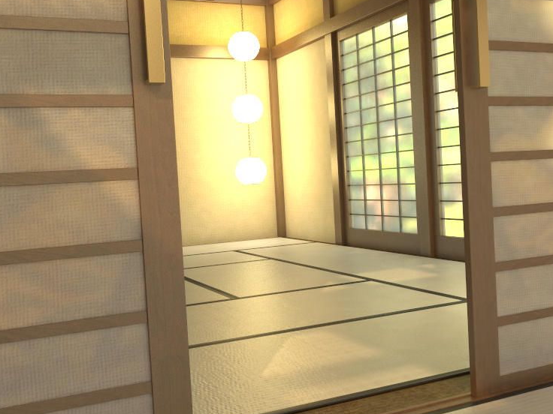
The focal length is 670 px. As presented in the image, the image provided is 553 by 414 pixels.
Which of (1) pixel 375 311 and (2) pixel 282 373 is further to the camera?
(1) pixel 375 311

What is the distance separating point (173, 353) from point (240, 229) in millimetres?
6527

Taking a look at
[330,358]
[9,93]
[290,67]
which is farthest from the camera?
[290,67]

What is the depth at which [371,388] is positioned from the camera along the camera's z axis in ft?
7.43

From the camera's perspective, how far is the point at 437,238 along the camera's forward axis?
560 centimetres

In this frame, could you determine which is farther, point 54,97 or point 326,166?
point 326,166

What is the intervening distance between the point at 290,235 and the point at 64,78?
6754 mm

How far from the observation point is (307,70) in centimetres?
756

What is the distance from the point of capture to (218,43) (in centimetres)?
807

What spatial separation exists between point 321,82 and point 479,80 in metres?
5.33

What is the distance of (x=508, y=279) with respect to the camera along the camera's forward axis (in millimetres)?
2181

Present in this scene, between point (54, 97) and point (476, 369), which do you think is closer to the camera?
point (54, 97)

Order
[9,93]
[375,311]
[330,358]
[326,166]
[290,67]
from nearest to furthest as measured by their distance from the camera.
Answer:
1. [9,93]
2. [330,358]
3. [375,311]
4. [326,166]
5. [290,67]

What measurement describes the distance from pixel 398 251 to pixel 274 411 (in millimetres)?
4197

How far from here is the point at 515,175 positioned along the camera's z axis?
2185 millimetres

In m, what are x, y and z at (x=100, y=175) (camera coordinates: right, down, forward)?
(-0.43, -0.08, 1.63)

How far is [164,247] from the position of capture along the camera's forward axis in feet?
5.56

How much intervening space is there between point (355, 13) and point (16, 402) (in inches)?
219

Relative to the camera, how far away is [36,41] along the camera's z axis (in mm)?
1574

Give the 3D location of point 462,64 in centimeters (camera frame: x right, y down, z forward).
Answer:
(58, -45, 208)

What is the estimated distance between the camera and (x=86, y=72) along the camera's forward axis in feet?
5.32

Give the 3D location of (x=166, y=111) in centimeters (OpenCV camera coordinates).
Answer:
(-28, -24, 169)

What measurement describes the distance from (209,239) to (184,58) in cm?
217
